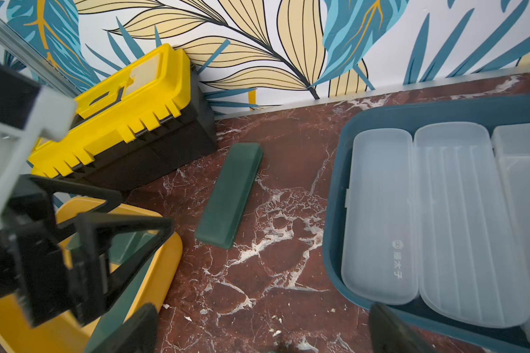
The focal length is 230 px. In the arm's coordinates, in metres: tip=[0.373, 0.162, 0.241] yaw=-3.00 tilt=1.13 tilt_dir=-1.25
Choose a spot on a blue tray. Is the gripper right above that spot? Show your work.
Blue tray: at (508, 110)
Going straight down, the gripper lands at: (328, 346)
Error right in the picture ≈ 0.248 m
Error up in the picture ≈ 0.207 m
Picture right, in the arm's axes = (cos(yaw), sin(yaw)) = (cos(-3.00), sin(-3.00)) = (-0.990, -0.141)
Picture up, in the arm's axes = (-sin(yaw), cos(yaw)) = (0.141, -0.990)
Move = error right × picture right + error up × picture up = 0.248 × (-0.990, -0.141) + 0.207 × (0.141, -0.990) = (-0.216, -0.240) m
New position = tip + move = (0.373, 0.162) + (-0.216, -0.240) = (0.157, -0.078) m
Distance to move = √((-0.216)² + (-0.240)²) = 0.323 m
Lined up (within 0.02 m)? 0.323 ≥ 0.02, so no
